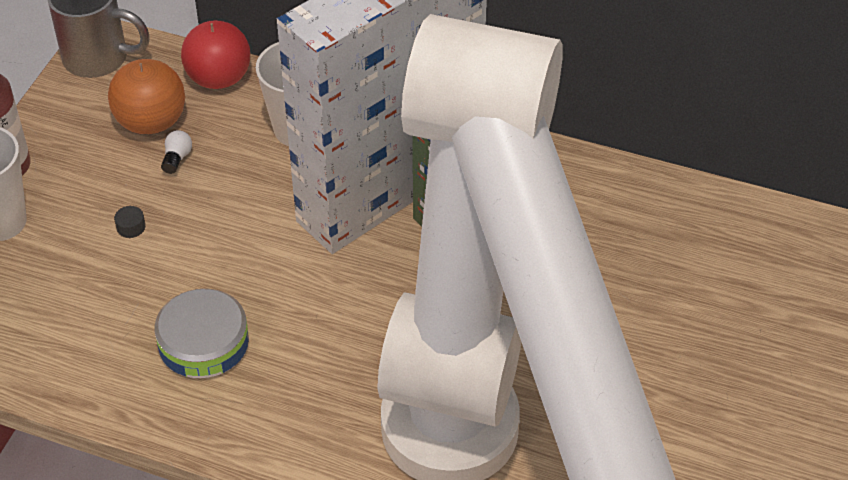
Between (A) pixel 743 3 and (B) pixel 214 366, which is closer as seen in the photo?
(B) pixel 214 366

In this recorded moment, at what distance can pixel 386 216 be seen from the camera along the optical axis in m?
1.612

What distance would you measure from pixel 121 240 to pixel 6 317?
0.451 ft

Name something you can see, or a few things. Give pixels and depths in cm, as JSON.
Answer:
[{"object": "can", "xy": [202, 333], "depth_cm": 148.0}, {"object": "bulb", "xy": [175, 150], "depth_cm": 164.7}]

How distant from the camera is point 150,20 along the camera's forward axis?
300.3cm

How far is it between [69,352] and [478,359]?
16.65 inches

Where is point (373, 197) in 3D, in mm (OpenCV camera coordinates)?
(-49, -42, 1575)

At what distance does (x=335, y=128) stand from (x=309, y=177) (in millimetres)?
85

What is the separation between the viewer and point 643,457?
1132 mm

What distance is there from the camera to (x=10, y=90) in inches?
62.51

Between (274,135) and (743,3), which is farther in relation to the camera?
(743,3)

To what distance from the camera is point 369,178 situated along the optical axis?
1.550 metres

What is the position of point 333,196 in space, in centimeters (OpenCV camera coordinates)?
(-8.6, -4.1, 152.6)

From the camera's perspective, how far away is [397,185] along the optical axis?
1591 millimetres

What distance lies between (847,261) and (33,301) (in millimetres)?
793

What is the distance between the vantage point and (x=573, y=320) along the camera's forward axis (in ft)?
3.776

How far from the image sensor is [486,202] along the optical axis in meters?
1.186
